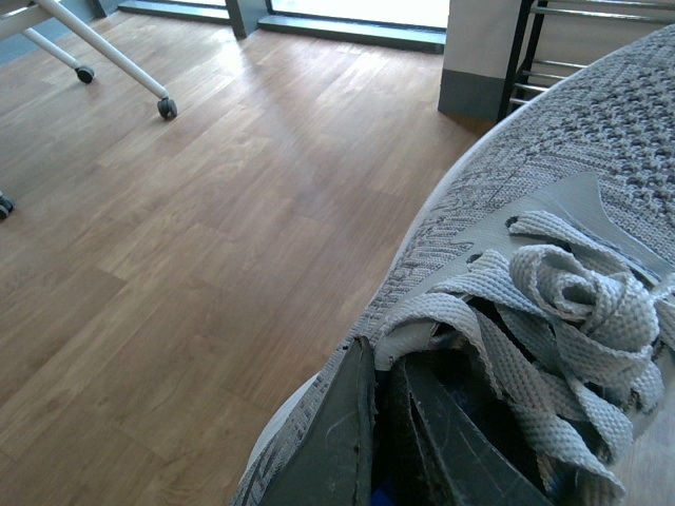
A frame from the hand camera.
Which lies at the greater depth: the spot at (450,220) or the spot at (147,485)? The spot at (147,485).
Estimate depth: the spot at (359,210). ~34 inches.
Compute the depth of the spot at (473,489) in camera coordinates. ~2 inches.
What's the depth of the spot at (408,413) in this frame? ~3 inches.
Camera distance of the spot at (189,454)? ~23 inches.
